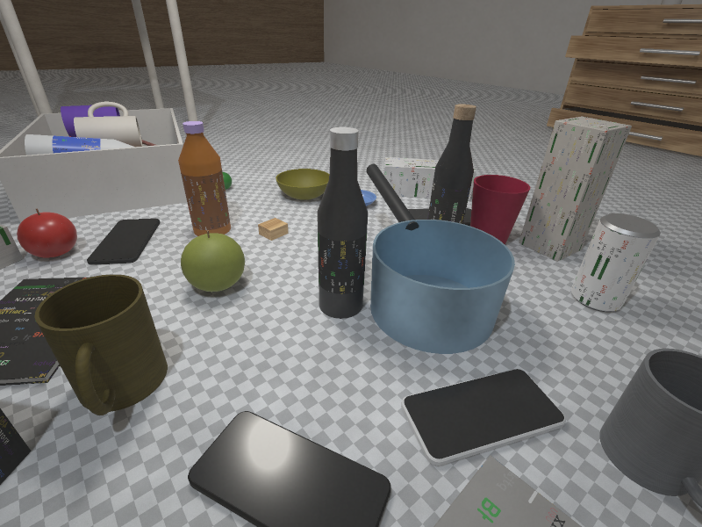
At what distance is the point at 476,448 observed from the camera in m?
0.335

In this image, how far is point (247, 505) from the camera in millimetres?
289

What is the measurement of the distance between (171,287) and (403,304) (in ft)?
1.102

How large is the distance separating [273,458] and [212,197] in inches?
17.72

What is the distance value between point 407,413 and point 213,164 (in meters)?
0.483

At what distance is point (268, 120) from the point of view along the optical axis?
1499 millimetres

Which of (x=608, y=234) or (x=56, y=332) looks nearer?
(x=56, y=332)

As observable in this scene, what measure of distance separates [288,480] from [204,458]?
76 millimetres

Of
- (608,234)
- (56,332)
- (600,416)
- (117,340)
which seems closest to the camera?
(56,332)

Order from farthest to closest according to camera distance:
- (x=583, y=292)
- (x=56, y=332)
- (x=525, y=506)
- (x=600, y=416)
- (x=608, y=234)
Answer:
1. (x=583, y=292)
2. (x=608, y=234)
3. (x=600, y=416)
4. (x=56, y=332)
5. (x=525, y=506)

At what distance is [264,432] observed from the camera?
1.121ft

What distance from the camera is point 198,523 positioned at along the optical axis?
286mm

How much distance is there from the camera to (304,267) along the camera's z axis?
59.3cm

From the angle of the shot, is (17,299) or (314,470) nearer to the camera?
(314,470)

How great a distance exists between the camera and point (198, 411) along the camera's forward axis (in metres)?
0.368

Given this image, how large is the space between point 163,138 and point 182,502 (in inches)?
40.13

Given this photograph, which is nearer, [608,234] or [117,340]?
[117,340]

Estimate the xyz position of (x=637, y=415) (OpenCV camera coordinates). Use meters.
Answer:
(0.234, 0.124, 0.307)

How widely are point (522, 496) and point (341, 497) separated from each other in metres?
0.134

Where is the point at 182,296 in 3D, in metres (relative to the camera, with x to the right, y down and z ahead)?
(-0.234, 0.046, 0.521)

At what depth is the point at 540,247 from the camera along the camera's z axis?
2.130ft

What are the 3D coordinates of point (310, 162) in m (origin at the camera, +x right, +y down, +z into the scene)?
(-0.115, -0.285, 1.057)

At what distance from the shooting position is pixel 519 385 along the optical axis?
396 mm
